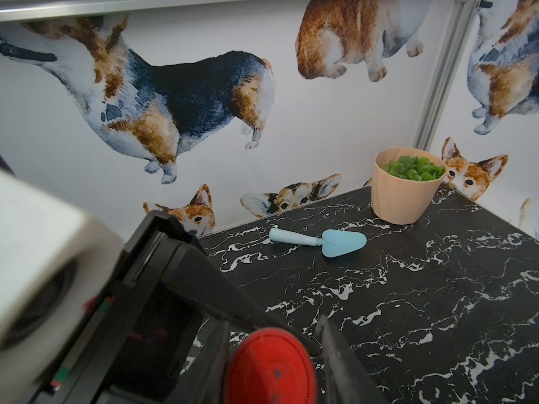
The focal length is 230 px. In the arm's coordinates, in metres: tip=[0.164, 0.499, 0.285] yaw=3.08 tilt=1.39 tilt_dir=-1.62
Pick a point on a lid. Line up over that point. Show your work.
Lid: pixel (270, 368)
Where the gripper would land: (279, 333)
Offset right in the picture ≈ -0.002 m
Offset up in the picture ≈ -0.014 m
Picture right, in the arm's axes = (cos(yaw), sin(yaw)) = (cos(3.08), sin(3.08)) = (-0.998, 0.062)
Picture up, in the arm's axes = (-sin(yaw), cos(yaw)) = (-0.062, -0.998)
Move = offset right × picture right + offset up × picture up = -0.002 × (-0.998, 0.062) + (-0.014) × (-0.062, -0.998) = (0.003, 0.014) m
New position = tip + move = (0.164, 0.499) + (0.003, 0.014) = (0.167, 0.513) m
Distance to move = √(0.003² + 0.014²) = 0.014 m
Lined up before moving (within 0.02 m)? 0.014 < 0.02, so yes
